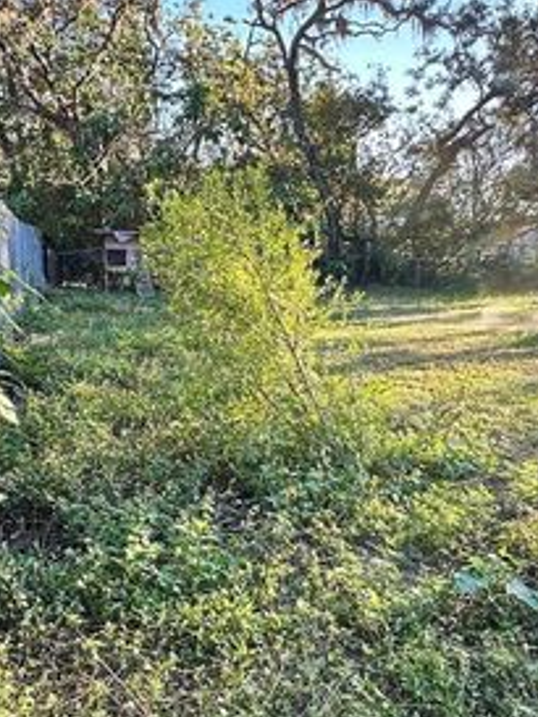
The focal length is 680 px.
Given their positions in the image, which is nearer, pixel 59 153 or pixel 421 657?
pixel 421 657

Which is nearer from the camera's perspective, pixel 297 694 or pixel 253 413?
pixel 297 694

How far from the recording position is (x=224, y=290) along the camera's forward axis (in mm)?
3422

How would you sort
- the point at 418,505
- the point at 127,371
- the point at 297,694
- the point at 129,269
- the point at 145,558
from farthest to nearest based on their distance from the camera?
the point at 129,269
the point at 127,371
the point at 418,505
the point at 145,558
the point at 297,694

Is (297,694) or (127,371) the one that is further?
(127,371)

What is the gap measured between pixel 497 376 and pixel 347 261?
11.6 meters

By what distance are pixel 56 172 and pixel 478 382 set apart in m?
10.0

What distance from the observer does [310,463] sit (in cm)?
337

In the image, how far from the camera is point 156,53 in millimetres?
14718

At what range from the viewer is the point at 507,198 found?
59.6 ft

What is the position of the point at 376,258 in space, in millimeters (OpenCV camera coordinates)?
(2670, -2361, 17625)

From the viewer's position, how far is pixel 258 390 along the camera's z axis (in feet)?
11.5

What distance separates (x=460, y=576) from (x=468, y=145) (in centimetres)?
1725

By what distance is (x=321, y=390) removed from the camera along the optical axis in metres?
3.60

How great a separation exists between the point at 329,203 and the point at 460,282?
376cm

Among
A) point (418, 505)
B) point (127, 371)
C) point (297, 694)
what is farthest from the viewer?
point (127, 371)

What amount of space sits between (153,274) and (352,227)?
47.7 feet

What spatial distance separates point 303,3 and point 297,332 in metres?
14.9

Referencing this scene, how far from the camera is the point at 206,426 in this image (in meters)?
3.61

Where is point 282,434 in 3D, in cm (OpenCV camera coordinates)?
(6, 42, 352)

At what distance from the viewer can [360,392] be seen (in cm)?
363

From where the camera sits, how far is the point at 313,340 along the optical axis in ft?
11.9

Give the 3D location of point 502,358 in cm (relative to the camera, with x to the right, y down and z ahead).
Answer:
(241, 6, 719)
